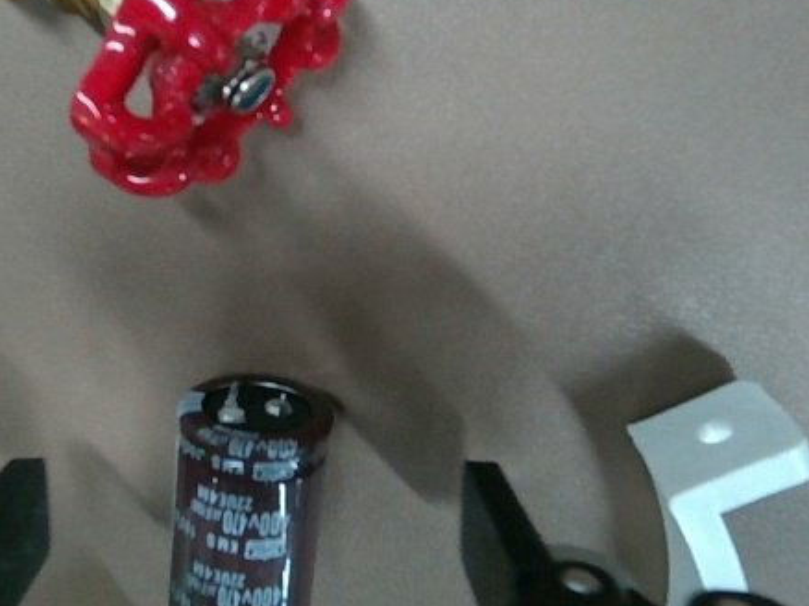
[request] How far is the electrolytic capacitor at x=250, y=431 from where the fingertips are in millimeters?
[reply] Looks like 39 mm.
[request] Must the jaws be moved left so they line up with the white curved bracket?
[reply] nope
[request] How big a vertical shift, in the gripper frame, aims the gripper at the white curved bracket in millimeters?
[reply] About 27 mm up.
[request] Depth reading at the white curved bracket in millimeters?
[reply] I'd estimate 126 mm.
